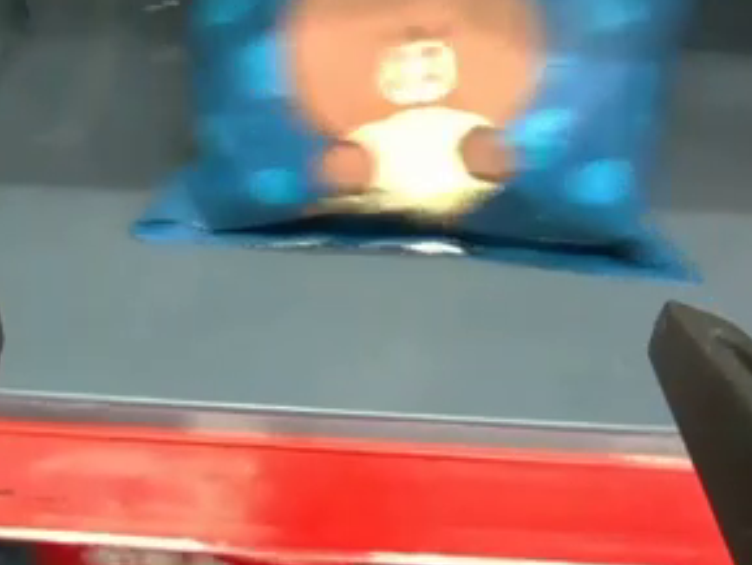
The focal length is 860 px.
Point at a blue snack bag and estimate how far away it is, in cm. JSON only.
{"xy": [435, 27], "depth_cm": 27.9}
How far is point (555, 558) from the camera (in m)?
0.280
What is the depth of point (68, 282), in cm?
31.8
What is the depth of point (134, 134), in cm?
39.8
